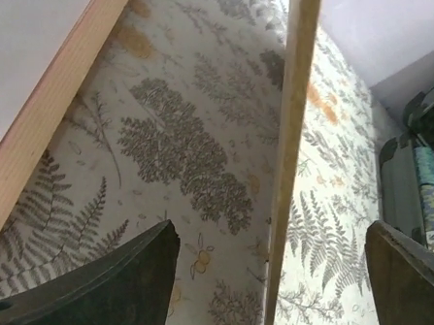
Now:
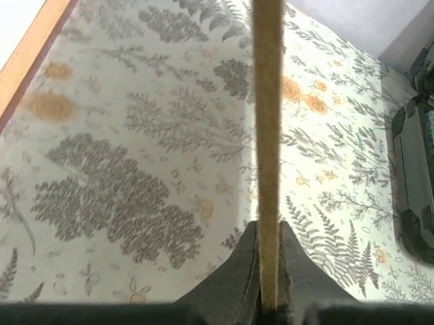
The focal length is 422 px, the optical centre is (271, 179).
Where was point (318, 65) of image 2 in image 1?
[331, 79]
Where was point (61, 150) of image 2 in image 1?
[142, 90]
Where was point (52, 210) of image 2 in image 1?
[135, 147]
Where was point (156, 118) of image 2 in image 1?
[217, 85]
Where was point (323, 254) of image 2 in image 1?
[335, 251]
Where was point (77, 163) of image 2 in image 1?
[155, 107]
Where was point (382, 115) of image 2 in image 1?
[372, 140]
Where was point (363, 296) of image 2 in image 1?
[360, 295]
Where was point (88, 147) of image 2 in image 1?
[165, 95]
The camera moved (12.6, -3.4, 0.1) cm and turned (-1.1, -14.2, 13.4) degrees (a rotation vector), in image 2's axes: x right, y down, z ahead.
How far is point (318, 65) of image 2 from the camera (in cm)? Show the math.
In image 1: (331, 79)
Lens distortion: small
Corrected for the turn = (331, 79) rotated by (1.1, 14.2, -13.4) degrees = (415, 39)
Shift in x = 415 - 318 = 97 px
Pixels from centre = 415 - 271 = 144 px
Depth = (focal length × move right - pixels from centre × move ahead) / shift = (422 × 12.6 - 144 × 0.1) / 97 = (5317.2 - 14.4) / 97 = 5302.8 / 97 = 54.7 cm
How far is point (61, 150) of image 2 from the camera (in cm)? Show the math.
In image 1: (142, 90)
Lens distortion: small
Corrected for the turn = (142, 90) rotated by (1.1, 14.2, -13.4) degrees = (232, 105)
Shift in x = 232 - 61 = 171 px
Pixels from centre = 232 - 271 = -39 px
Depth = (focal length × move right - pixels from centre × move ahead) / shift = (422 × 12.6 - (-39) × 0.1) / 171 = (5317.2 - (-3.9)) / 171 = 5321.1 / 171 = 31.1 cm
